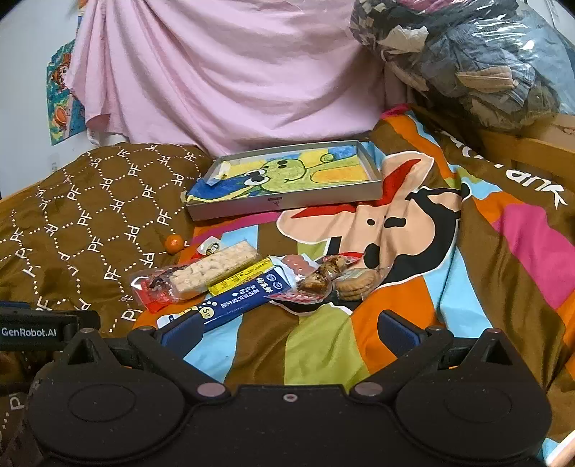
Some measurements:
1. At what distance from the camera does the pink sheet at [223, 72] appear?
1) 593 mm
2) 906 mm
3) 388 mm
1)
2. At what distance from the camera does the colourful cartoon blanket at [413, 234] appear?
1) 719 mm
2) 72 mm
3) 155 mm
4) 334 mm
4)
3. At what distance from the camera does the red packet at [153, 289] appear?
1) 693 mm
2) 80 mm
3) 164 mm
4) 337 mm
4)
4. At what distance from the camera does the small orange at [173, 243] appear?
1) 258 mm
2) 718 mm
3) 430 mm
3)
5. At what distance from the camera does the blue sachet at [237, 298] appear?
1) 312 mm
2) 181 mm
1)
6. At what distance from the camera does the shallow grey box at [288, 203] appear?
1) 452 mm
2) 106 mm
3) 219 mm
1)
